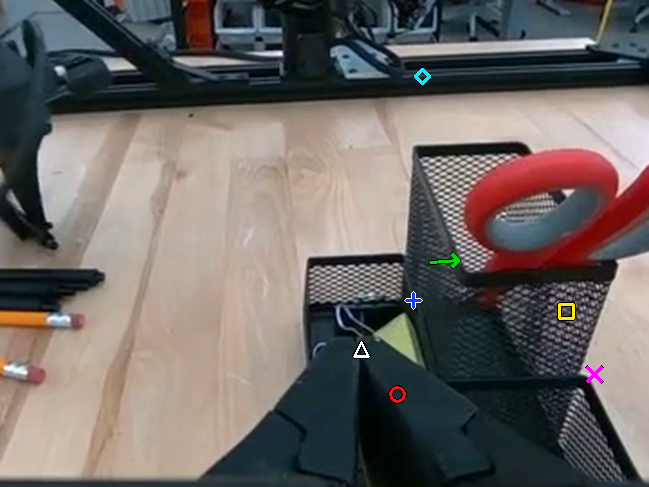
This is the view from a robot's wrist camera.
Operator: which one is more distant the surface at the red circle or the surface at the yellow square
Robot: the surface at the yellow square
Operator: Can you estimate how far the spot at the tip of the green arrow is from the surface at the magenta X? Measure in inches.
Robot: 5.5 inches
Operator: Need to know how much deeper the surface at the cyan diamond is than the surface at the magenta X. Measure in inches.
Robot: 12.5 inches
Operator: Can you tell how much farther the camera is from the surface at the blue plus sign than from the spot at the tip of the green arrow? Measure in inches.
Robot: 3.3 inches
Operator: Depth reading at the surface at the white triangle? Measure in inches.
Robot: 3.8 inches
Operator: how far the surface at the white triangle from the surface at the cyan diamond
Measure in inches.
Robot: 22.0 inches
